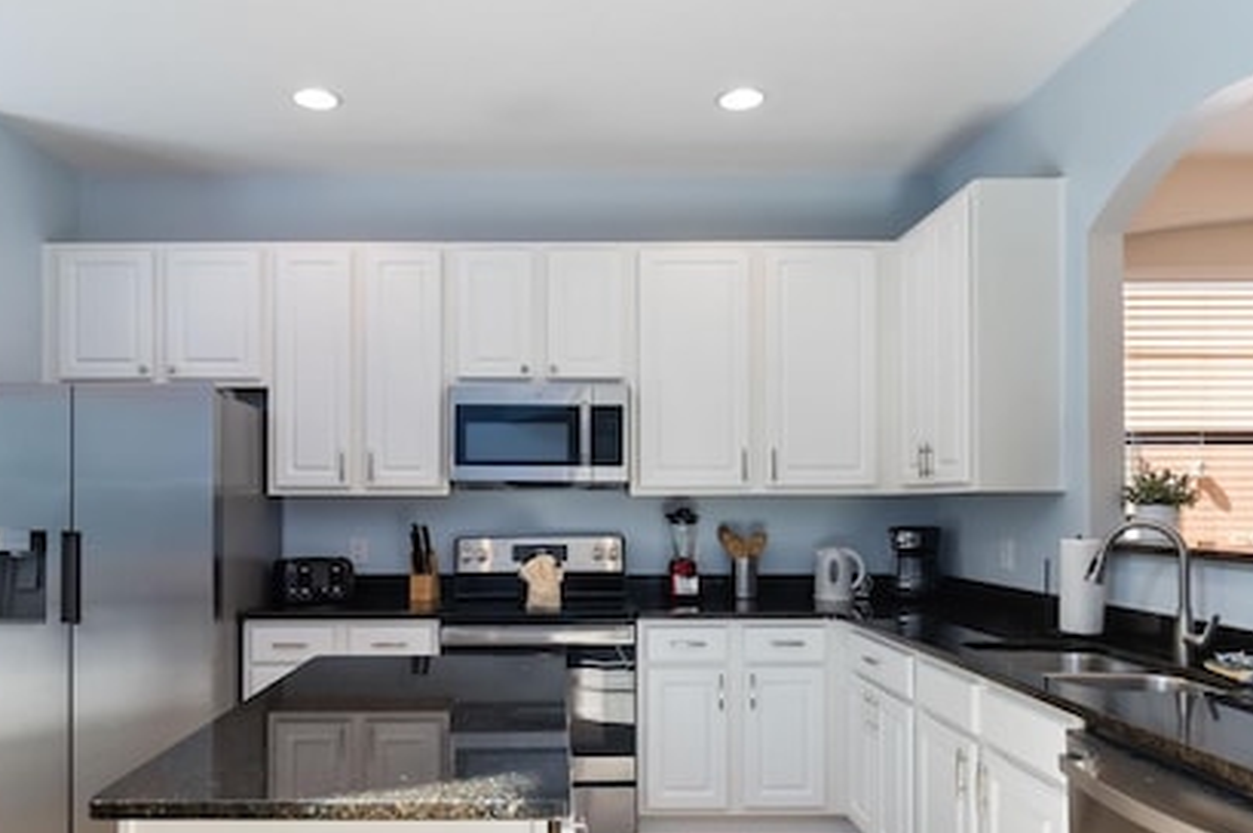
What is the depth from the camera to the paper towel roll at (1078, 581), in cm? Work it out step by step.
Edges: (1081, 537), (1081, 636)
Actual size across the view ~ 28.9 cm
Size in pixels = 636 - 537 = 99 px
Focal length ~ 1040 px
Distance from the camera = focal length * actual size / size in pixels = 1040 * 28.9 / 99 = 303.6 cm
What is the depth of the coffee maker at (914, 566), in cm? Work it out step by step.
Edges: (914, 525), (914, 598)
Actual size across the view ~ 30.8 cm
Size in pixels = 598 - 525 = 73 px
Distance from the camera = focal length * actual size / size in pixels = 1040 * 30.8 / 73 = 438.8 cm
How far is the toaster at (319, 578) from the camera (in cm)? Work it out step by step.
Edges: (274, 582), (355, 579)
Actual size across the view ~ 33.4 cm
Size in pixels = sqrt((355 - 274)**2 + (582 - 579)**2) = 81 px
Distance from the camera = focal length * actual size / size in pixels = 1040 * 33.4 / 81 = 428.8 cm
